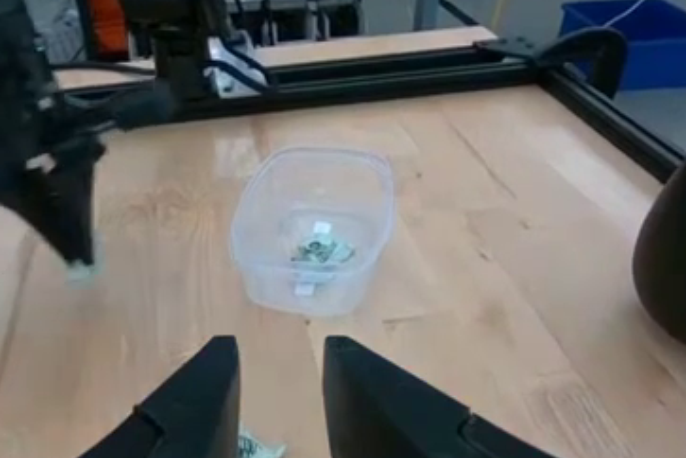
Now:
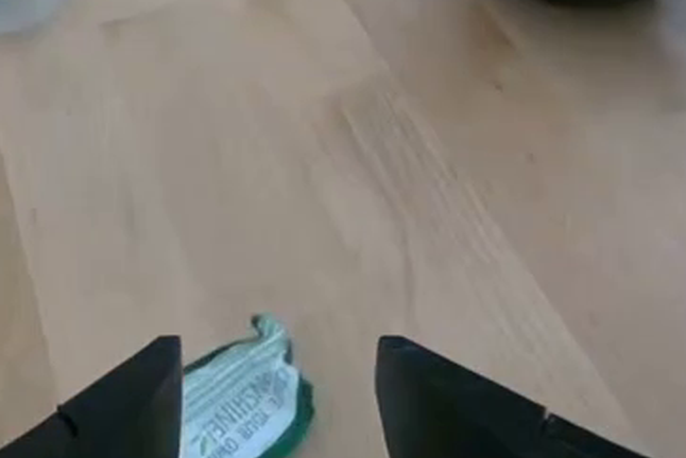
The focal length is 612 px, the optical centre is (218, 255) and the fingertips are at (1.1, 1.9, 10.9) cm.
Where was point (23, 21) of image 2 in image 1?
[334, 312]
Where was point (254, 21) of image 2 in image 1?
[483, 333]
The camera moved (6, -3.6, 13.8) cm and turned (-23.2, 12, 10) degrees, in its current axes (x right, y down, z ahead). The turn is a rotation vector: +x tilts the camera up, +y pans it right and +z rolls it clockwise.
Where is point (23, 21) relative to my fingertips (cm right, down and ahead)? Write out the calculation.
Same point in image 1: (334, 312)
Lens distortion: small
With the camera's turn undone = (334, 312) rotated by (23.2, -12, -10) degrees = (192, 48)
Disparity in x = 192 - 23 = 169 px
Pixels from centre = 192 - 218 = -26 px
Depth = (focal length * move right - pixels from centre * move ahead) / disparity = (612 * 6 - (-26) * 13.8) / 169 = (3672 - (-358.8)) / 169 = 4030.8 / 169 = 23.9 cm
Right of the camera = (x - centre x) * depth / focal length = (23 - 218) * 23.9 / 612 = -7.6 cm
Down from the camera = (y - centre y) * depth / focal length = (21 - 255) * 23.9 / 612 = -9.1 cm
From the fingertips = (right, down, depth) - fingertips = (-7.6, -9.1, 23.9) - (1.1, 1.9, 10.9) = (-8.7, -11.0, 13.0) cm
Is that point where the fingertips would close? no
